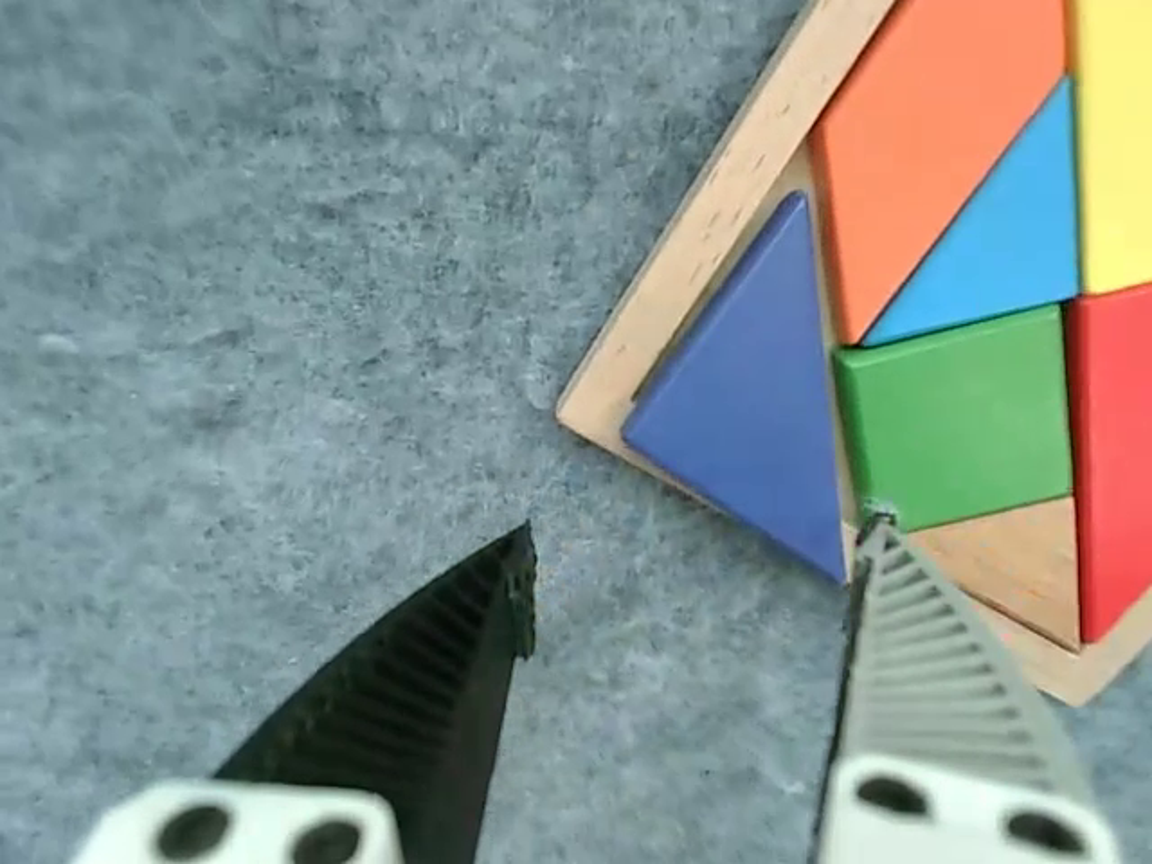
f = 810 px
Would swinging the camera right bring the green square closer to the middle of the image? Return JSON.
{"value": "yes"}
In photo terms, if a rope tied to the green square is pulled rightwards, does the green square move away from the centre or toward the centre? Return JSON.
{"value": "away from the centre"}
